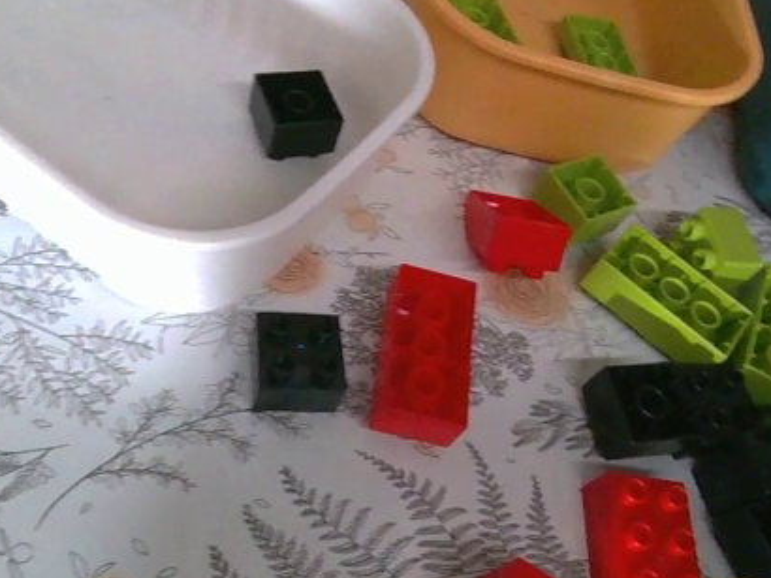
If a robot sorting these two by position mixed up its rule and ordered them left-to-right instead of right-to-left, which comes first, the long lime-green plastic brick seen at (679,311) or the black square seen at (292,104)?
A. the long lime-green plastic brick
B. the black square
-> B
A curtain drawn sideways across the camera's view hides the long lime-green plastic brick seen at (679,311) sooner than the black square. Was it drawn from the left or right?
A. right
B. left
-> A
